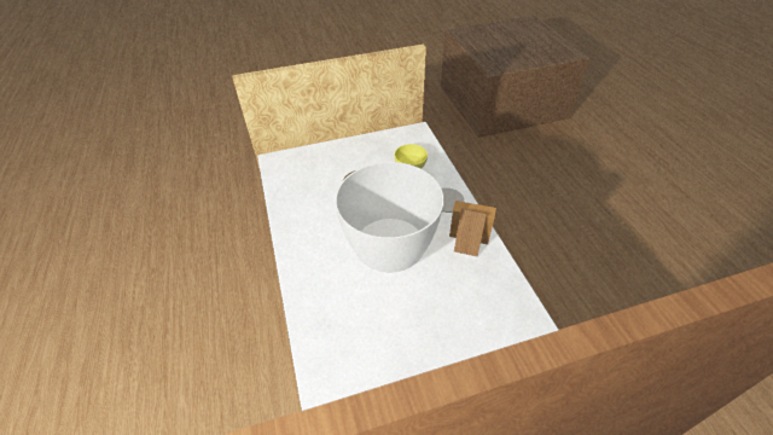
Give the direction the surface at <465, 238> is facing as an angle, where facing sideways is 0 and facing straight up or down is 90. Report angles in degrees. 23
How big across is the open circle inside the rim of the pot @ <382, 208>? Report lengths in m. 0.229
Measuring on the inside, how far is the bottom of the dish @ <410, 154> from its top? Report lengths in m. 0.032
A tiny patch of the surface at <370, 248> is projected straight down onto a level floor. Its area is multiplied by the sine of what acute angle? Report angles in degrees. 8
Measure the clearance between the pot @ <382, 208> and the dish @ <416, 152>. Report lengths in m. 0.157
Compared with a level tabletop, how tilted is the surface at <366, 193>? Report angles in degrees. 79
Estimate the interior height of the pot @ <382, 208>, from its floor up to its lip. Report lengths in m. 0.158
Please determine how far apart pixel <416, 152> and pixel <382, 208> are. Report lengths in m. 0.266
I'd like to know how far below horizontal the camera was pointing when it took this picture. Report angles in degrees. 47
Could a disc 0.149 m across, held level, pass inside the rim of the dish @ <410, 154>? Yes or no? No
